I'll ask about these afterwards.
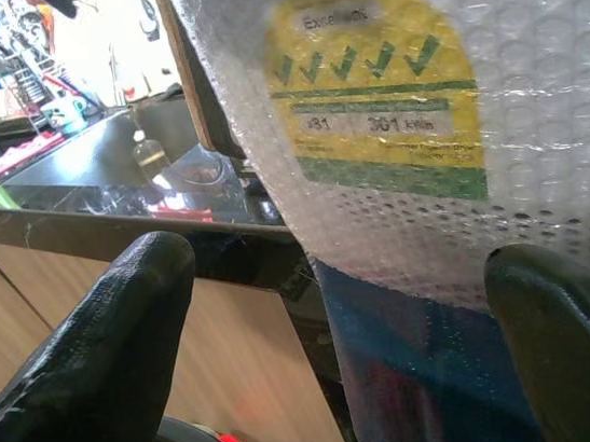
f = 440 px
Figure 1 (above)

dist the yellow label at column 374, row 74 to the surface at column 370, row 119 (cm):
1.7
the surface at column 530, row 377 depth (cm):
8.2
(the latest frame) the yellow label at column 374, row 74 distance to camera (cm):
12.8
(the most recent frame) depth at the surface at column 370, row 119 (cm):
14.1
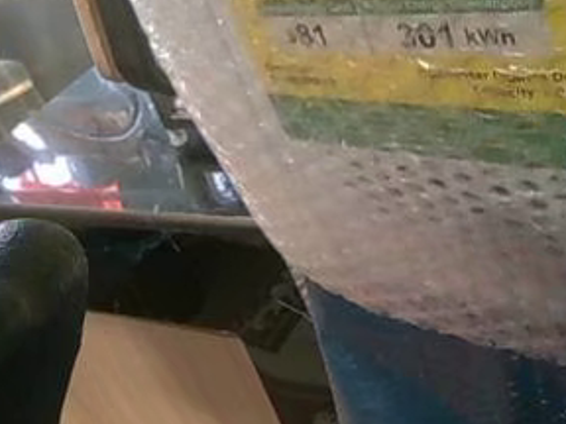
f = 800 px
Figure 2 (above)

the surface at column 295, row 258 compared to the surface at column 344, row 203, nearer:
surface at column 344, row 203
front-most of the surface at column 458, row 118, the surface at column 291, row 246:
surface at column 458, row 118
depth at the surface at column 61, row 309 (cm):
8.6
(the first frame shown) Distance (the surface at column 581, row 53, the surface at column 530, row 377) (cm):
7.3
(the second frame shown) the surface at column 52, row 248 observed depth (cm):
9.1
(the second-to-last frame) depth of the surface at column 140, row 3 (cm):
110.0
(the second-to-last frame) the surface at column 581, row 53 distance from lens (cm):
9.8
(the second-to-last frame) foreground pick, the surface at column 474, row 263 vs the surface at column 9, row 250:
surface at column 474, row 263
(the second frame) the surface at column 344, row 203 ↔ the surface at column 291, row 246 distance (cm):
4.6
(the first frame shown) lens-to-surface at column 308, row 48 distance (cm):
13.7
